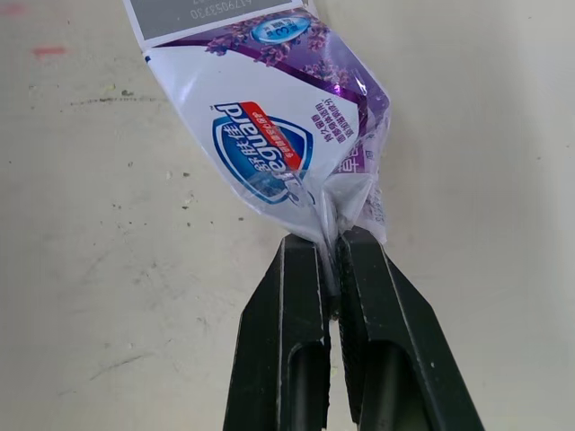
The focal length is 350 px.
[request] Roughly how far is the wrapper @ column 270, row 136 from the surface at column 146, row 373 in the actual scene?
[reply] Looks like 107 mm.
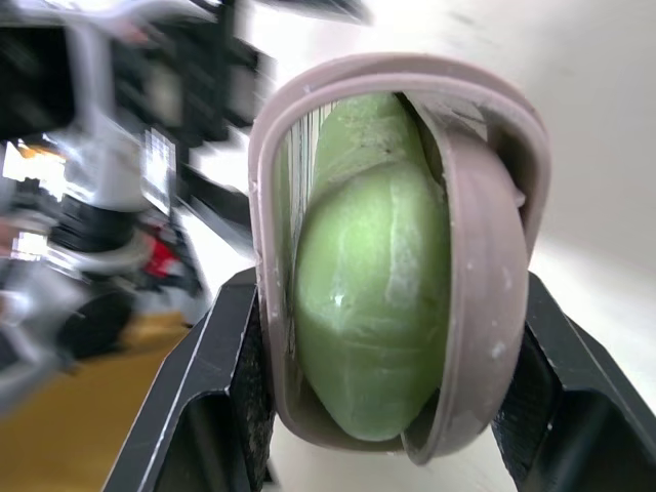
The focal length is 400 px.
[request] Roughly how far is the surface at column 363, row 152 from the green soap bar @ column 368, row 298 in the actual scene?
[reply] Looks like 26 mm.
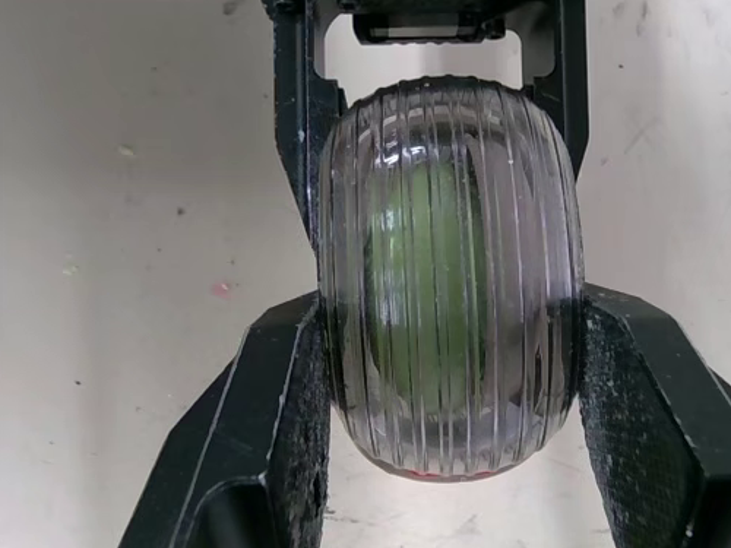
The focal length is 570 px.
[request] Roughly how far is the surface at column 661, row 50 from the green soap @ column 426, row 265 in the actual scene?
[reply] Looks like 168 mm.
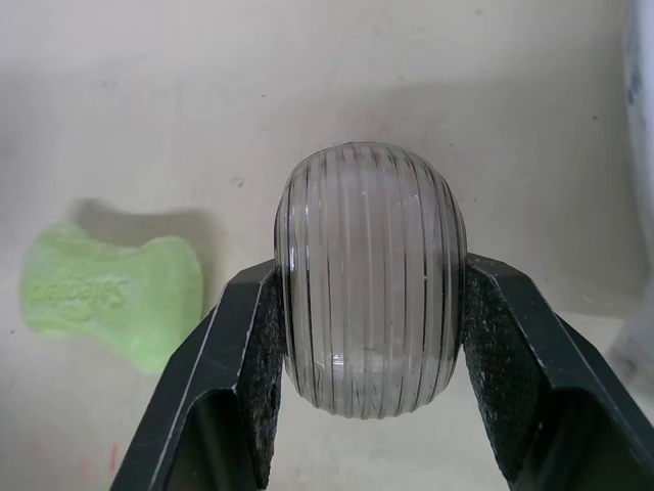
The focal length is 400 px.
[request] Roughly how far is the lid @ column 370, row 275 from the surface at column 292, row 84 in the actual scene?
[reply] Looks like 104 mm.
